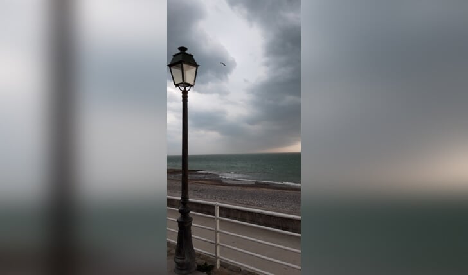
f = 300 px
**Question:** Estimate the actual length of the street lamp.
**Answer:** approx. 11 ft

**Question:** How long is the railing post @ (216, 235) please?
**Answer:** approx. 3 ft

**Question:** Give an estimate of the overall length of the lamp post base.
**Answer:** approx. 3 ft

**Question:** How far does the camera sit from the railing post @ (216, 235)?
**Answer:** approx. 14 ft

